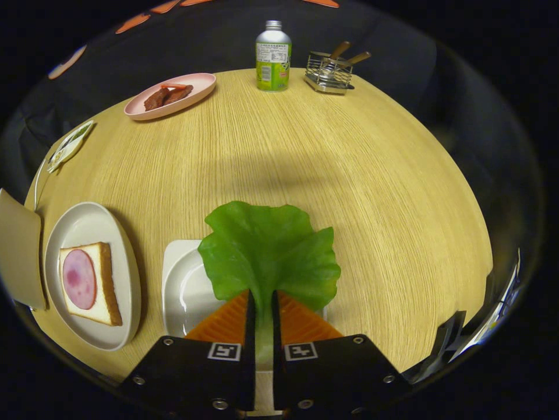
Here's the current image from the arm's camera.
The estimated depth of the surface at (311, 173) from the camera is 20.5 cm.
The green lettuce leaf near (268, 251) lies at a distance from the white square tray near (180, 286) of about 8.7 cm.
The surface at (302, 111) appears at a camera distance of 26.6 cm.
